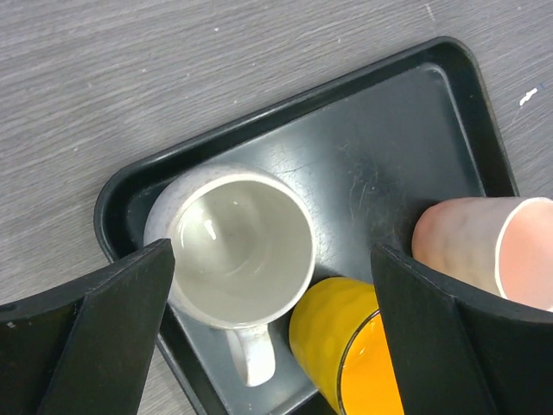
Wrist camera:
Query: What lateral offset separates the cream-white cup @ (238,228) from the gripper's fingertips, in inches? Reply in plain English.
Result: With respect to the gripper tips, the lateral displacement of the cream-white cup @ (238,228) is 1.0 in left.
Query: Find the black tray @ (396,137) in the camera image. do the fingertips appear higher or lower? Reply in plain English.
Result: In the camera image, the fingertips appear lower than the black tray @ (396,137).
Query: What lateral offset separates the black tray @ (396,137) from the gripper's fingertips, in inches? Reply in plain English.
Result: With respect to the gripper tips, the lateral displacement of the black tray @ (396,137) is 4.3 in right.
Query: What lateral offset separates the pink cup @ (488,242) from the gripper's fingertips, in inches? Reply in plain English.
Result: With respect to the gripper tips, the lateral displacement of the pink cup @ (488,242) is 5.9 in right.
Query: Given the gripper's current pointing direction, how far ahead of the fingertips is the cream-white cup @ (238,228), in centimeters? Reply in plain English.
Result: The approach depth from the fingertips to the cream-white cup @ (238,228) is about 6.2 cm.
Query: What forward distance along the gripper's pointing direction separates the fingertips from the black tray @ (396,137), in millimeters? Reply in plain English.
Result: The axial distance from the jaws to the black tray @ (396,137) is 159 mm.
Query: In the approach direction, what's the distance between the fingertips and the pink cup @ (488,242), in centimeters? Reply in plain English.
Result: Along where the gripper points, the separation between its tips and the pink cup @ (488,242) is 4.9 cm.
